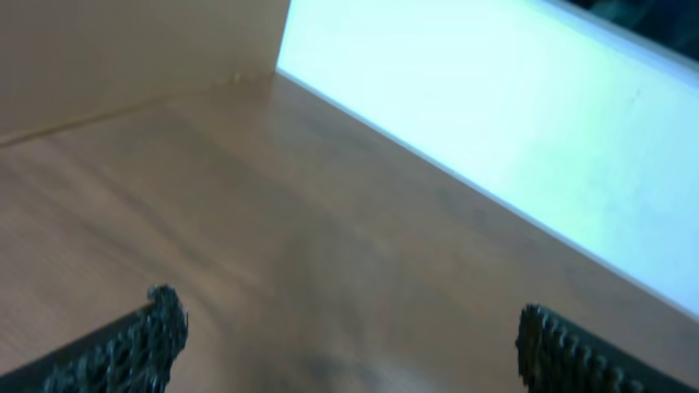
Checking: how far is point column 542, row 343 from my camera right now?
85 mm
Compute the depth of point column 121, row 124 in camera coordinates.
571 mm
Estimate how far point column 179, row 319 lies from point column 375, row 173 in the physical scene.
623 mm
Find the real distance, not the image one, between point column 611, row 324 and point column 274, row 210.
606 mm
